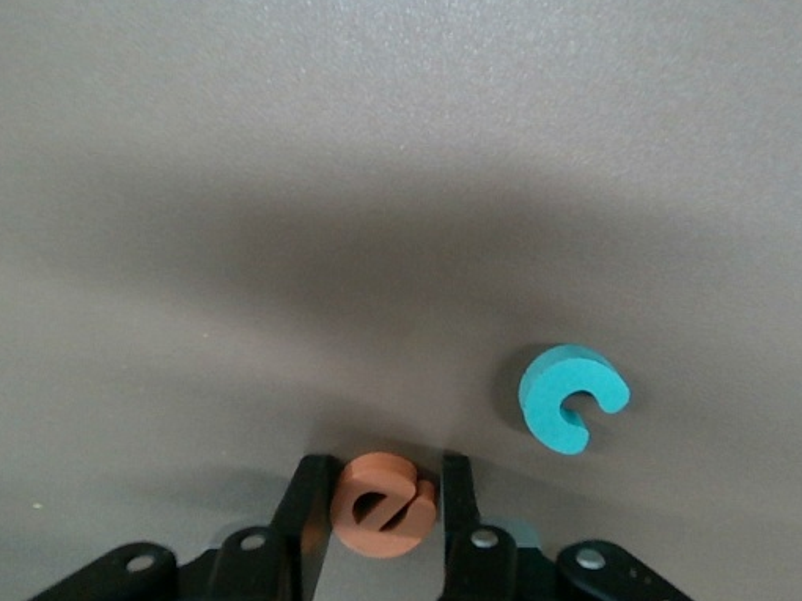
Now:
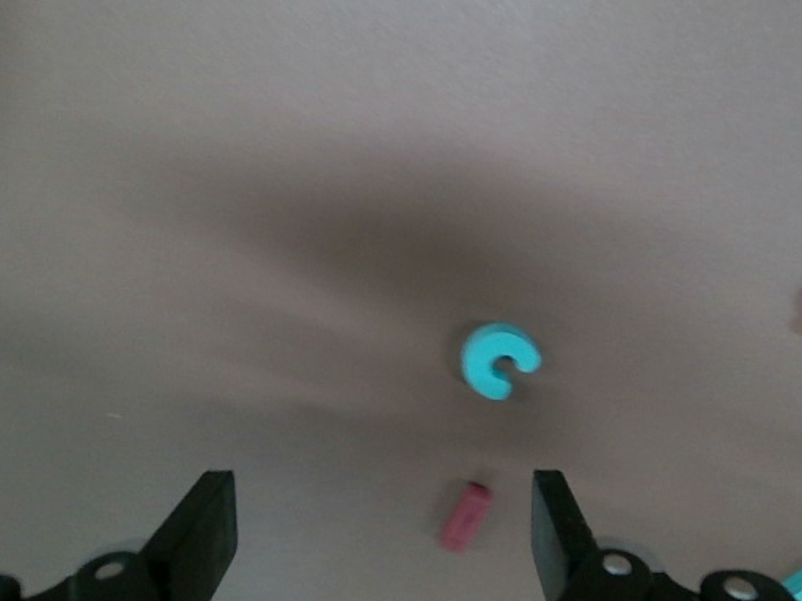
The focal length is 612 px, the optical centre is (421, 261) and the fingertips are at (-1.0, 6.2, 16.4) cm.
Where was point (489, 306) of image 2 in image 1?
[555, 323]
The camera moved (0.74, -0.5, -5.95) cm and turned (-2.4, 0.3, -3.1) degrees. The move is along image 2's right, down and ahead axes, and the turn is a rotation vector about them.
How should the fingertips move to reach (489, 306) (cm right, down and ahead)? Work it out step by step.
Same point in image 1: (555, 323)
Lens distortion: small
With the camera's turn undone = (555, 323) rotated by (2.4, -0.3, 3.1) degrees = (548, 304)
Parallax in x = 548 − 489 = 59 px
Pixels from centre = 548 − 421 = 127 px
Depth = (focal length × move right − pixels from centre × move ahead) ÷ parallax = (612 × 0.74 − 127 × (-5.95)) ÷ 59 = (452.88 − (-755.65)) ÷ 59 = 1208.53 ÷ 59 = 20.5 cm
Right of the camera = (x − centre x) × depth ÷ focal length = (489 − 421) × 20.5 ÷ 612 = 2.3 cm
Down from the camera = (y − centre y) × depth ÷ focal length = (306 − 261) × 20.5 ÷ 612 = 1.5 cm
From the fingertips = (right, down, depth) − fingertips = (2.3, 1.5, 20.5) − (-1.0, 6.2, 16.4) = (3.3, -4.7, 4.1) cm
Between the fingers? no
